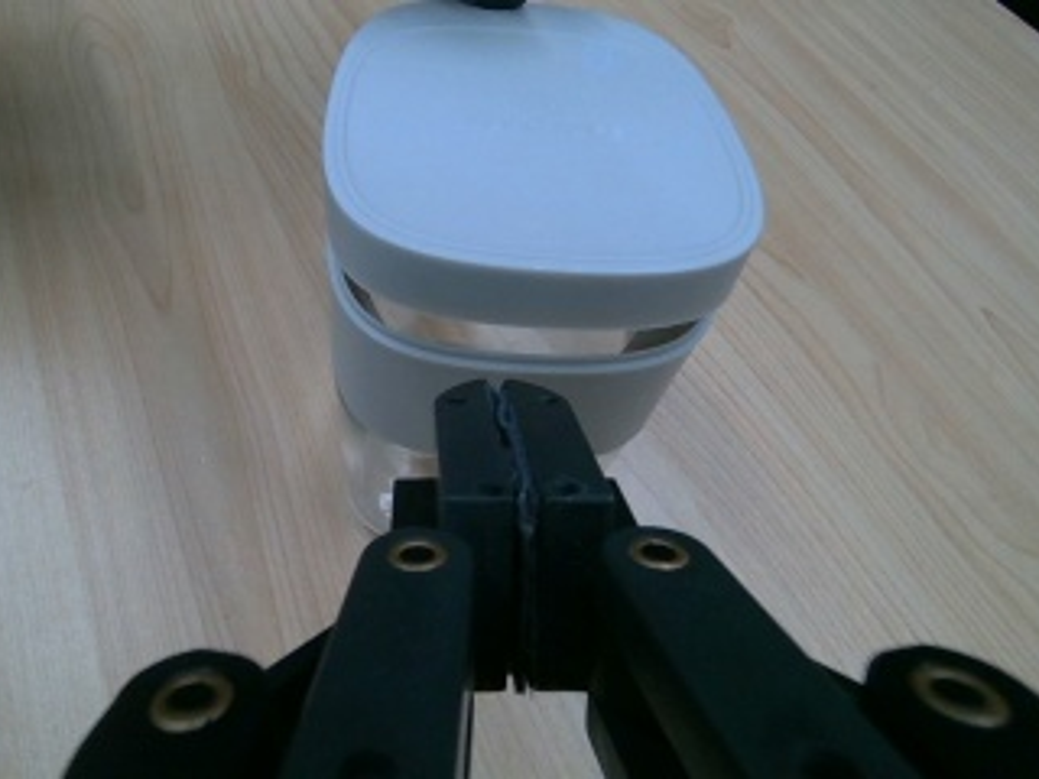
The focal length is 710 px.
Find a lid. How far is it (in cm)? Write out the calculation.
Location: (547, 199)
Edges: (325, 158), (750, 171)
Size in pixels = √((750 - 325)² + (171 - 158)²) = 425 px
Physical size ≈ 7.9 cm
Depth = focal length × physical size / size in pixels = 710 × 7.9 / 425 = 13.2 cm
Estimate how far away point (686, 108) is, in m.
0.141
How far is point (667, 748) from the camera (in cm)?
6.0
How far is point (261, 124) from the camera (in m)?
0.291
